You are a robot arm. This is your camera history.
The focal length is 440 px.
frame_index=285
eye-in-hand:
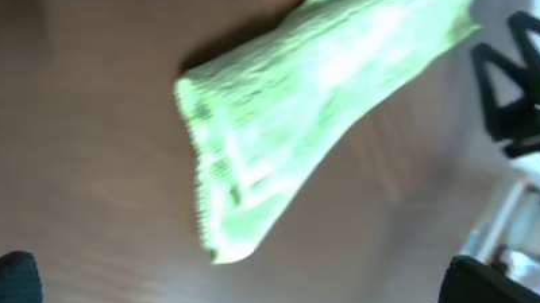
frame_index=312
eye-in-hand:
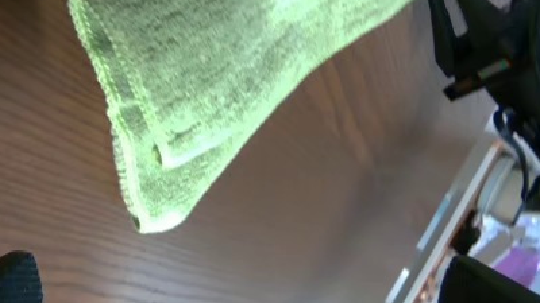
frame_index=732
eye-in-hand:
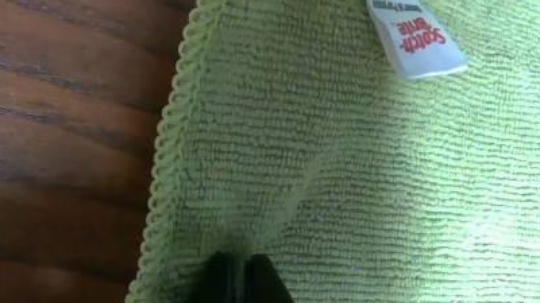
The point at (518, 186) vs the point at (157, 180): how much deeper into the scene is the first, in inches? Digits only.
1.8

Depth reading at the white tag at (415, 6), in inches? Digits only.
4.2

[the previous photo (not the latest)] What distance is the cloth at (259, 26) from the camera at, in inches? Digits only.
7.4

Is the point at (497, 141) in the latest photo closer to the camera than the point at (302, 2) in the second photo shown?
yes

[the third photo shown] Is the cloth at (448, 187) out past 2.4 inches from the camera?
yes

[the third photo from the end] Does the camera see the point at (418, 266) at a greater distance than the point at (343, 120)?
yes

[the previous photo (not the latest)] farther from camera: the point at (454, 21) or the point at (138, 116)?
point at (454, 21)

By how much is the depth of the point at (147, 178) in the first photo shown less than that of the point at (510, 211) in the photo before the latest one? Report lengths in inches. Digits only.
43.3

